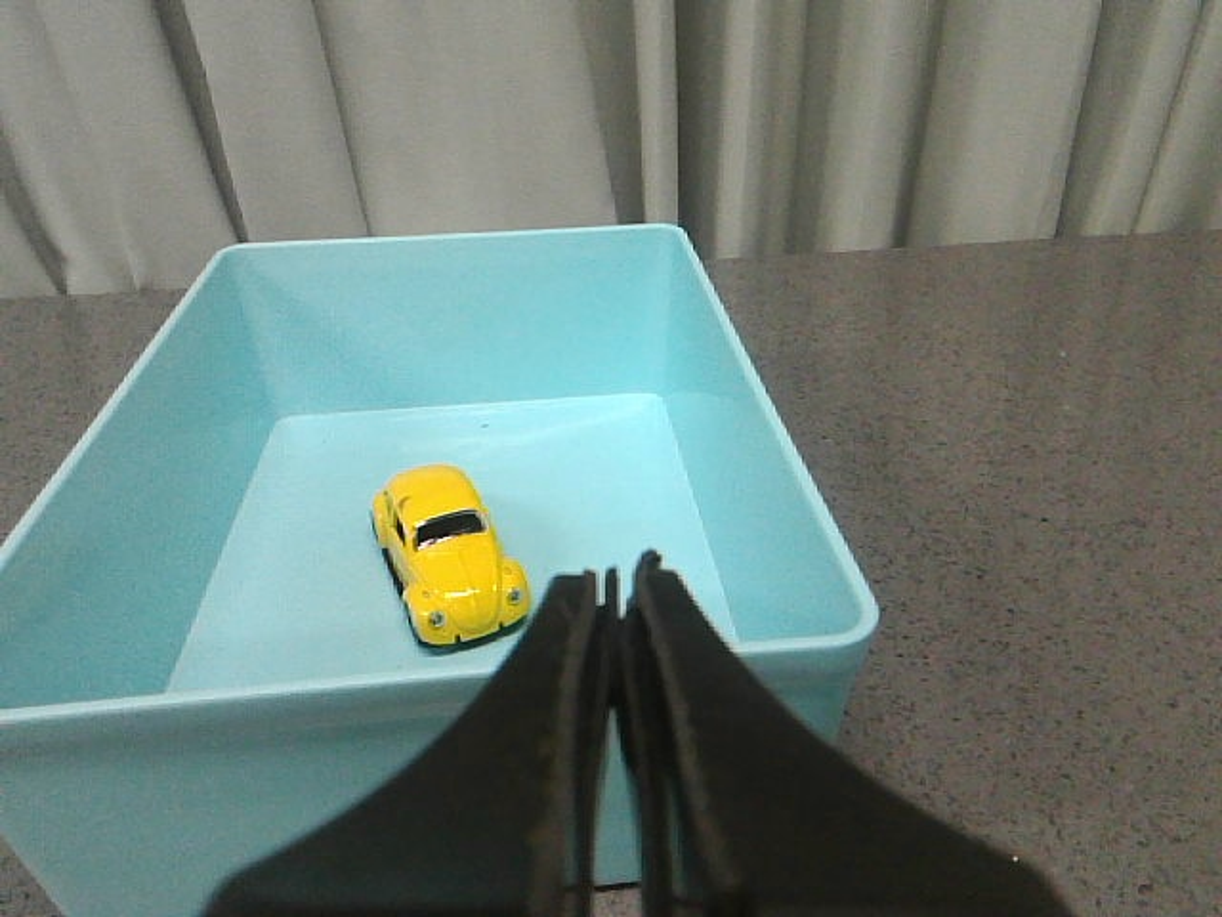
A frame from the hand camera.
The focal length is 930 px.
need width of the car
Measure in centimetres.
~4.7 cm.

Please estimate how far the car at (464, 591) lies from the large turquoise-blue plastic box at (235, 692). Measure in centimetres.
~14.7 cm.

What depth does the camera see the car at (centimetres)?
~36.4 cm.

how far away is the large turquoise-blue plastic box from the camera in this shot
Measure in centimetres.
~22.1 cm.

